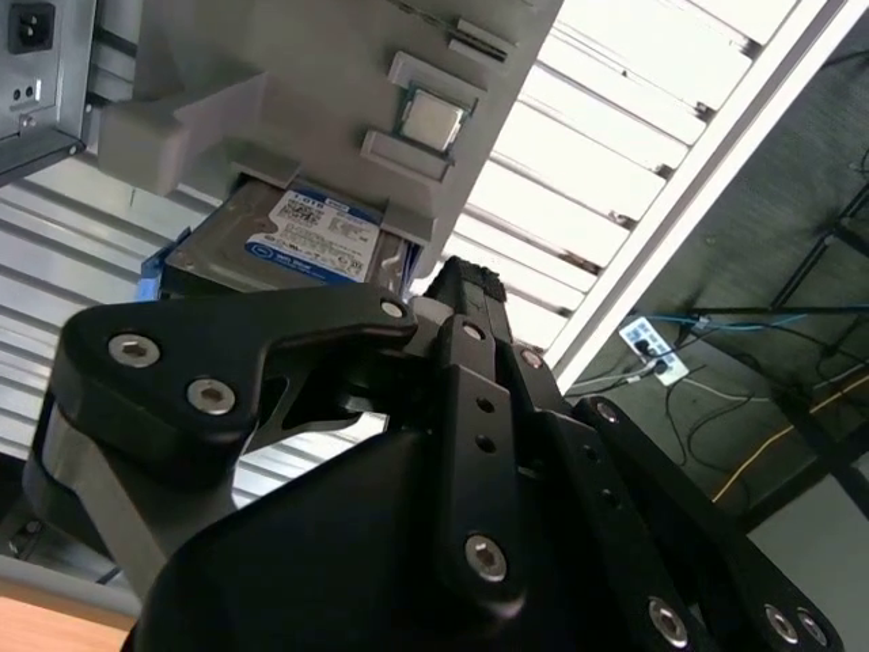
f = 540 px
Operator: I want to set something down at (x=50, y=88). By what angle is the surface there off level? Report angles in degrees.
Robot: 80
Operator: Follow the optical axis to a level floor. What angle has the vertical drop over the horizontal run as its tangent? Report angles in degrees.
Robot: 57
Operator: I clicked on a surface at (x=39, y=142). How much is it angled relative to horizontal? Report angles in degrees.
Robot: 90
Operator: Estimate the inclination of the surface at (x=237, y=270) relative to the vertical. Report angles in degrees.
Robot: 3
